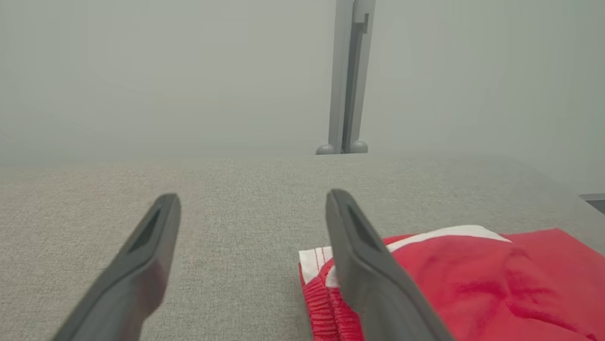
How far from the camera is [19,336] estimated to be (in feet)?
0.726

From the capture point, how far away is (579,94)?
75.5cm

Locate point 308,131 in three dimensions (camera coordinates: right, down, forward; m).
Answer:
(0.011, -0.079, 0.741)

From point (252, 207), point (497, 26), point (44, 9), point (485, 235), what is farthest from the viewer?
point (497, 26)

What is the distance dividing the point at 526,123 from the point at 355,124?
13.34 inches

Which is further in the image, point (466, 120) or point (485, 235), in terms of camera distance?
point (466, 120)

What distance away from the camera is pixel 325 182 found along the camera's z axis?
1.268ft

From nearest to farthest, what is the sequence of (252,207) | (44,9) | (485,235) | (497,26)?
(485,235)
(252,207)
(44,9)
(497,26)

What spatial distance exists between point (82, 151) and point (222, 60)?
35.0 centimetres

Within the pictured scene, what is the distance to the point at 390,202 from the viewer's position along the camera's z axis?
358 millimetres

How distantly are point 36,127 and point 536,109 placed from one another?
3.249 feet

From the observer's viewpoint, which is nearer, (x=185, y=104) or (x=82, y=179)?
(x=82, y=179)

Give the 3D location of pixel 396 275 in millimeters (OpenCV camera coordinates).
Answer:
(19, 21, 80)

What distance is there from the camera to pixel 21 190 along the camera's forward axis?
0.369 meters

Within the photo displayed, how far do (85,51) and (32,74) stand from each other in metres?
0.114

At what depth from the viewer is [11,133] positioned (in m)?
0.641

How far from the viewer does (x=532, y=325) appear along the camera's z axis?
21.8cm

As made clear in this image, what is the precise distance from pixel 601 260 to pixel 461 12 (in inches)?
20.32

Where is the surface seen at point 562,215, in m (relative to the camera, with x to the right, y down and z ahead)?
(0.224, 0.038, 0.349)

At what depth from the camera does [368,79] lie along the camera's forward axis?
70.7 cm

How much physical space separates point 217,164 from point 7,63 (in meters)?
0.500

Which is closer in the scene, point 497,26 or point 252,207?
point 252,207

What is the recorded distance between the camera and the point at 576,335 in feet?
0.684
